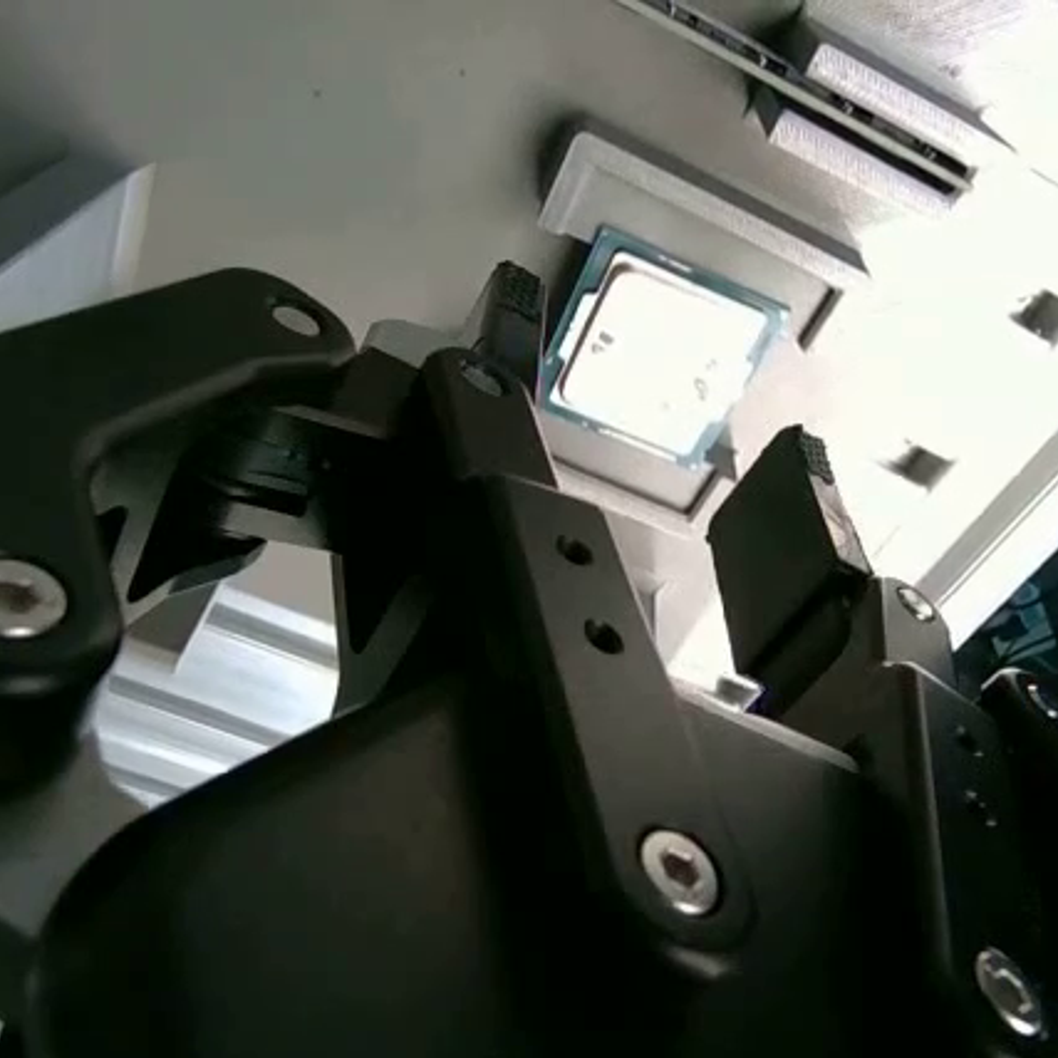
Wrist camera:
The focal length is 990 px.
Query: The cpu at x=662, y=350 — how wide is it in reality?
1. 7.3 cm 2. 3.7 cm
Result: 2. 3.7 cm
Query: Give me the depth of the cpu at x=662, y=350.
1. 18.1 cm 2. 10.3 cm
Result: 1. 18.1 cm
